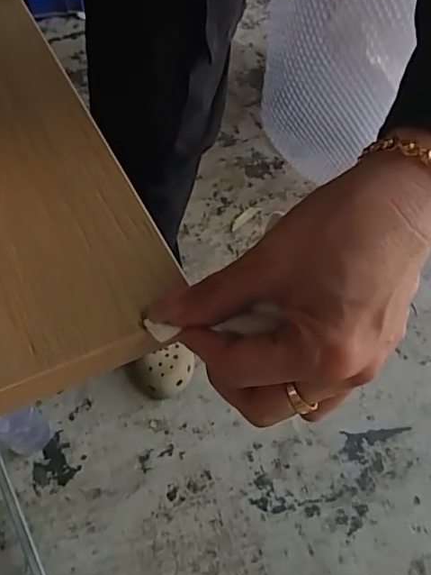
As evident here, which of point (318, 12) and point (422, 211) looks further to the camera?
point (318, 12)

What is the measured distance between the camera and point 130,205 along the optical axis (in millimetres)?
264

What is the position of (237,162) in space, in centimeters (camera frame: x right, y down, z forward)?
(5.1, -28.8, 119.4)

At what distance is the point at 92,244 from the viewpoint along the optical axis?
0.821 feet

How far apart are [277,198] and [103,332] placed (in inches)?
38.14

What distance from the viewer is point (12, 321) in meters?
0.22

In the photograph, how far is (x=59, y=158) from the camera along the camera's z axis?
28.5 cm

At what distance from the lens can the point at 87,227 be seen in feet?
0.84

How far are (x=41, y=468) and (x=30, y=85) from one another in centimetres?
64.6

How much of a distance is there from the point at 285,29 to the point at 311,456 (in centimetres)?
72.7

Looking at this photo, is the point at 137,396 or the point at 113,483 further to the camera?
the point at 137,396

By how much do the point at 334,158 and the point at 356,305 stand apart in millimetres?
896

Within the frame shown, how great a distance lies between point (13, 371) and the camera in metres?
0.21

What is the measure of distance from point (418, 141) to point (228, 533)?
708 millimetres

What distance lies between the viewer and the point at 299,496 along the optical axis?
77.8cm

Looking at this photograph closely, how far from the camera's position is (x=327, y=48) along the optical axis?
32.71 inches

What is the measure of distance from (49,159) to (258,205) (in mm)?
872

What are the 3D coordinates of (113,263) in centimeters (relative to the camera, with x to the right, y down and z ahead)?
(-4.8, -1.1, 24.3)

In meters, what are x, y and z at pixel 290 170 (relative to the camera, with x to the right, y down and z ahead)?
(0.172, -0.265, 1.170)

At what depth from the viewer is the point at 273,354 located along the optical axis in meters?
0.19

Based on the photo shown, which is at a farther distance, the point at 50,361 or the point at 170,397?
the point at 170,397

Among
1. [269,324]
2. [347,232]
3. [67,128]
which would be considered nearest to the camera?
[347,232]

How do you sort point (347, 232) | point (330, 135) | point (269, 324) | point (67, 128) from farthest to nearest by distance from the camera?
point (330, 135) > point (67, 128) > point (269, 324) > point (347, 232)
